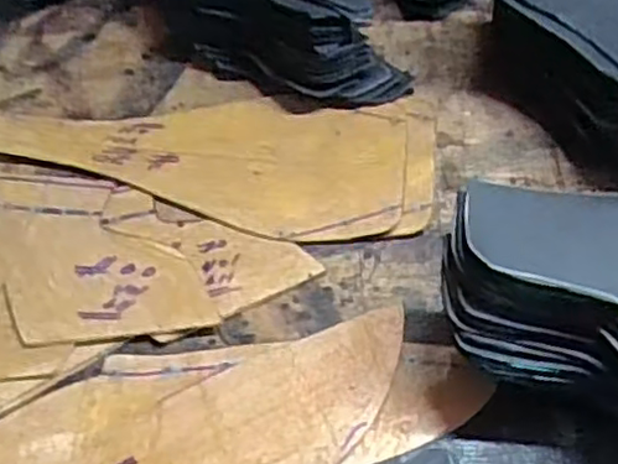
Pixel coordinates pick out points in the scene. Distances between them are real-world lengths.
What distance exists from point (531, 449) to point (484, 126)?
0.175 meters

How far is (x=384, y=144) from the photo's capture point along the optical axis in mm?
390

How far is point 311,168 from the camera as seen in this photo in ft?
1.262

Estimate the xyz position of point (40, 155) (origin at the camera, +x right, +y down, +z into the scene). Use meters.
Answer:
(-0.125, -0.035, 0.394)

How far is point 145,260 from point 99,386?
0.061m

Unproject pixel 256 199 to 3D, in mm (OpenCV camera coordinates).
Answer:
(-23, -14, 376)

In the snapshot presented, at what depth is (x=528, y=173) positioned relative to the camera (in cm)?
38.7

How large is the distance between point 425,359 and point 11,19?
0.301 meters

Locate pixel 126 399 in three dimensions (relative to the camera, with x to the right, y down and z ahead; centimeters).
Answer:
(-7.0, 6.5, 31.3)

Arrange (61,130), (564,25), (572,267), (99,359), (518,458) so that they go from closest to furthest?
1. (572,267)
2. (518,458)
3. (99,359)
4. (564,25)
5. (61,130)

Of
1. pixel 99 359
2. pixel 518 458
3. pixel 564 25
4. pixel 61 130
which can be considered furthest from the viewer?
pixel 61 130

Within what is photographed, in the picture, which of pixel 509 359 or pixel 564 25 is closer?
pixel 509 359

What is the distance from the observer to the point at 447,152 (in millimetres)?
397

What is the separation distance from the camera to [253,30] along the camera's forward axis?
15.91 inches

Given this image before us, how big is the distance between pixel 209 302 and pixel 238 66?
0.466ft

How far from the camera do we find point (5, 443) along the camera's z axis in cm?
30.3

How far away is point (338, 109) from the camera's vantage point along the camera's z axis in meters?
0.412

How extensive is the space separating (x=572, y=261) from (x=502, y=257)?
0.025 meters

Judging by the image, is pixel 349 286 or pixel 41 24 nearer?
pixel 349 286

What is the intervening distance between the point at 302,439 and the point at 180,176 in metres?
0.146

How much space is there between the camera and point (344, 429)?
301mm

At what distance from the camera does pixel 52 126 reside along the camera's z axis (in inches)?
15.94

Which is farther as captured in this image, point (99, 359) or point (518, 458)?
point (99, 359)
